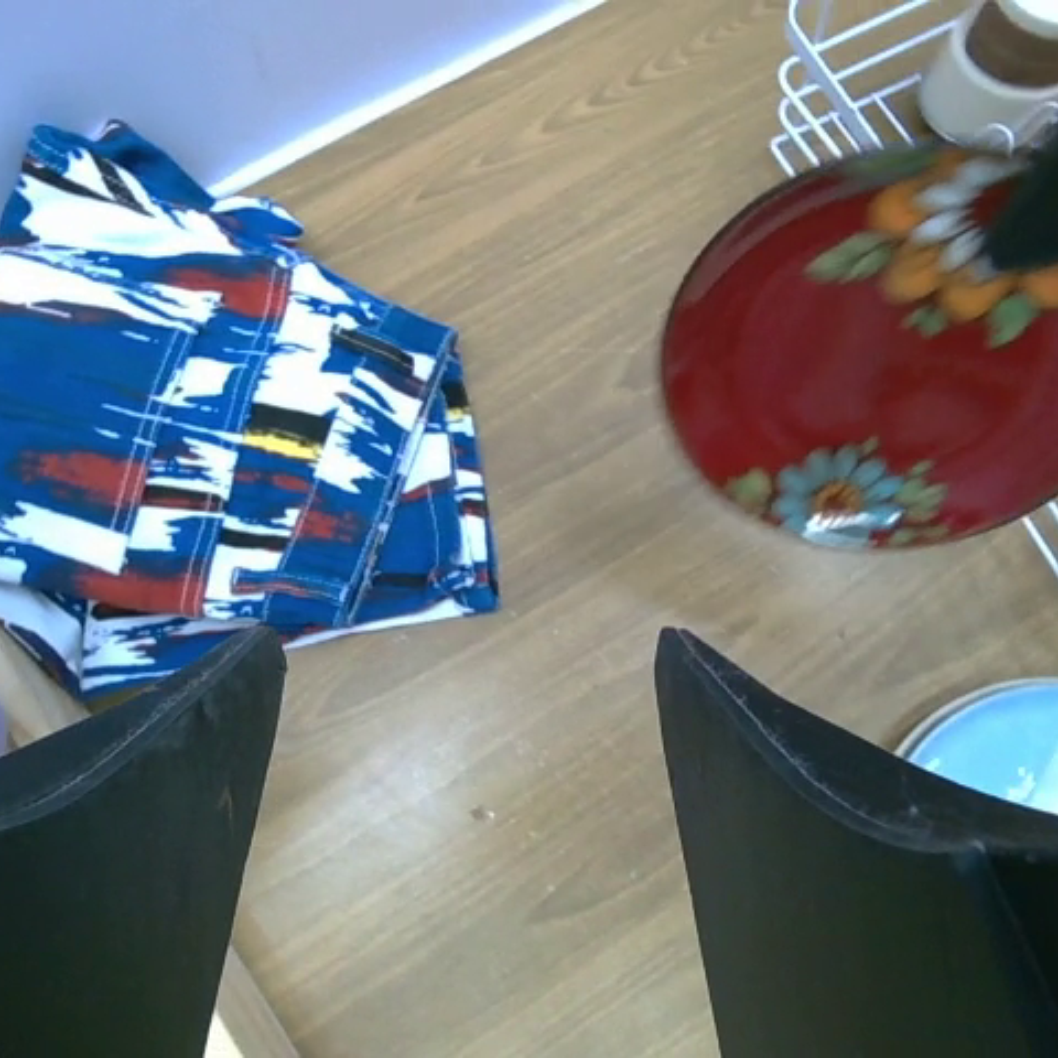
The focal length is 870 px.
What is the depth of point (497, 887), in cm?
43.5
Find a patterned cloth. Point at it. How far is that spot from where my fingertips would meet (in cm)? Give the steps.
Where the fingertips would meet: pixel (466, 648), depth ≈ 14.9 cm
Patterned cloth: pixel (203, 474), depth ≈ 44.0 cm
Ahead = object depth - fingertip depth = 44.0 - 14.9 = 29.1 cm
Right of the fingertips ≈ -14.7 cm
Down from the fingertips ≈ -5.2 cm
Distance = √(ahead² + right² + down²) = √(29.1² + (-14.7)² + (-5.2)²) = 33.0 cm
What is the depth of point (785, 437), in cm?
33.9
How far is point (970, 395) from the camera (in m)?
0.309
